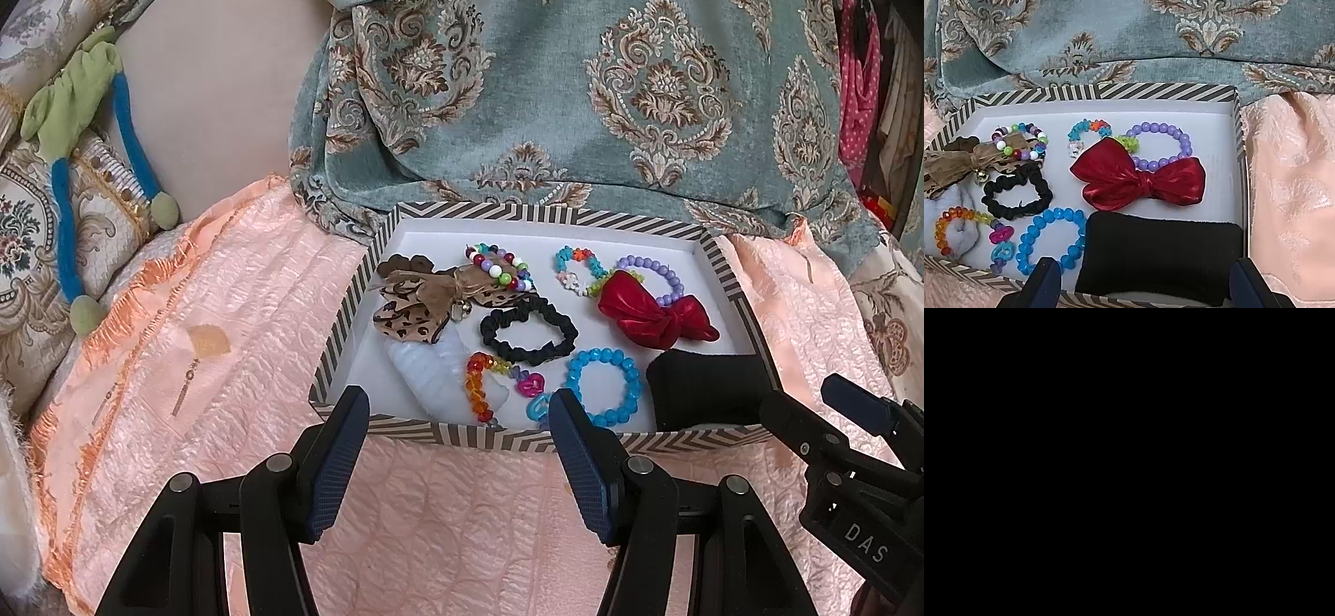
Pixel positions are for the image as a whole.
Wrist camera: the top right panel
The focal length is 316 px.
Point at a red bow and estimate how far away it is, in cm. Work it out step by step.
Position in the image: (1143, 179)
Endpoints: (1071, 166), (1201, 197)
Span in pixels = sqrt((1201 - 1071)^2 + (197 - 166)^2) = 134 px
Actual span ≈ 11.0 cm
Depth = focal length * actual span / span in pixels = 316 * 11.0 / 134 = 25.9 cm
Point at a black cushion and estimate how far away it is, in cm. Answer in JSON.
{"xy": [1164, 252], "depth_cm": 18.9}
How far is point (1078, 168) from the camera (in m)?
0.261
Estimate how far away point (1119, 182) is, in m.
0.242
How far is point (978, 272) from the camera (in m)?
0.188
